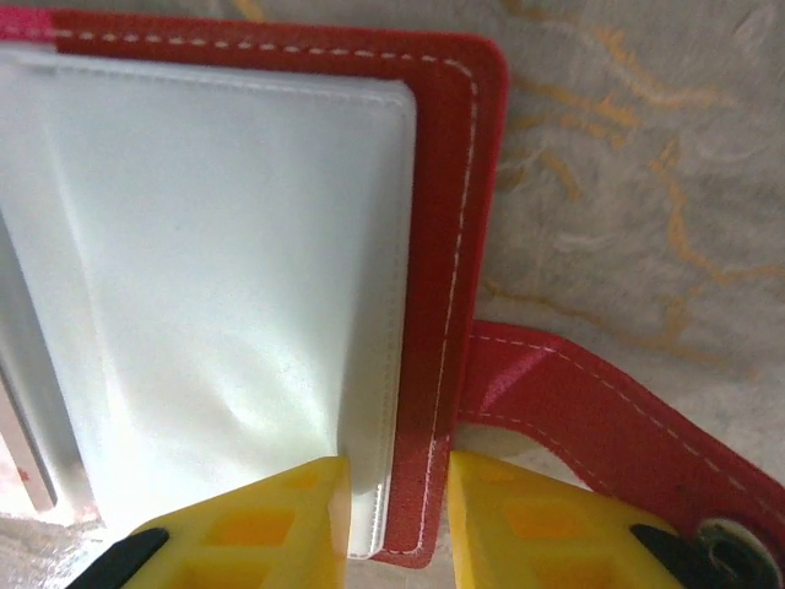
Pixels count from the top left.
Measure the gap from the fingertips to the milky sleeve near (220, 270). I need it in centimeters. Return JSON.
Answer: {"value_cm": 5.2}
